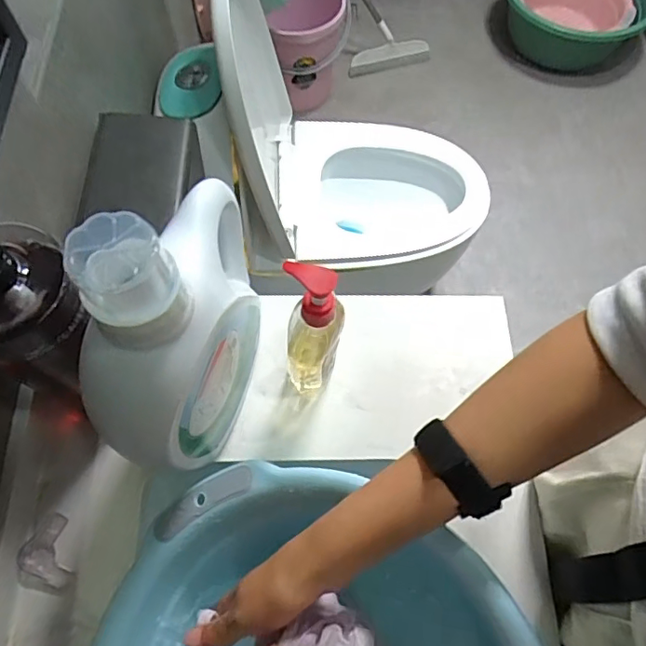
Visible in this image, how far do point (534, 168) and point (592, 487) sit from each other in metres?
1.695

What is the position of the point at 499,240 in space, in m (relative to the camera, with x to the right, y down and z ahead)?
(0.571, -0.267, 1.733)

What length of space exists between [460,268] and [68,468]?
135.4 centimetres

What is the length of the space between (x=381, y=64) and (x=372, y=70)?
0.126 ft

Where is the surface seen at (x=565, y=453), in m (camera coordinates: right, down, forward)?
(0.145, 0.078, 0.319)

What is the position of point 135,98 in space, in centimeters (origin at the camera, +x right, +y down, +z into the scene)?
(-30.4, -36.4, 86.6)

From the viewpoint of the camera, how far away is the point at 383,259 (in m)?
1.141

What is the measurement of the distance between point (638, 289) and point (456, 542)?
0.678ft

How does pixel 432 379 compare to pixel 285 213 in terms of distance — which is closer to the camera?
pixel 432 379

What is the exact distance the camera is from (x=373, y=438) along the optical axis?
54.7cm

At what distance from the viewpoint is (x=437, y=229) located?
1.236m

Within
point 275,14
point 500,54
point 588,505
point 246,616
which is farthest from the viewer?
point 500,54

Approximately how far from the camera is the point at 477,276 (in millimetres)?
1673

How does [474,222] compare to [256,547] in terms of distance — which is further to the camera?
[474,222]

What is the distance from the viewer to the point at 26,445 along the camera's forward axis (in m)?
0.501

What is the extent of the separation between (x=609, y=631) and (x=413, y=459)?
0.221m

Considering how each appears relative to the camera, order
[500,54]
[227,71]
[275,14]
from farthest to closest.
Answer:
1. [500,54]
2. [275,14]
3. [227,71]

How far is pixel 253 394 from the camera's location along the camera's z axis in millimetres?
561

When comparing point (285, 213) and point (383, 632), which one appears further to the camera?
point (285, 213)

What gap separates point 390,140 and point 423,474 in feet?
3.559

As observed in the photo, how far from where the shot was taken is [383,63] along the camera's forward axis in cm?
202.1

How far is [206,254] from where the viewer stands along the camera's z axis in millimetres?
377

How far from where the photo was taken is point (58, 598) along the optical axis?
0.476m
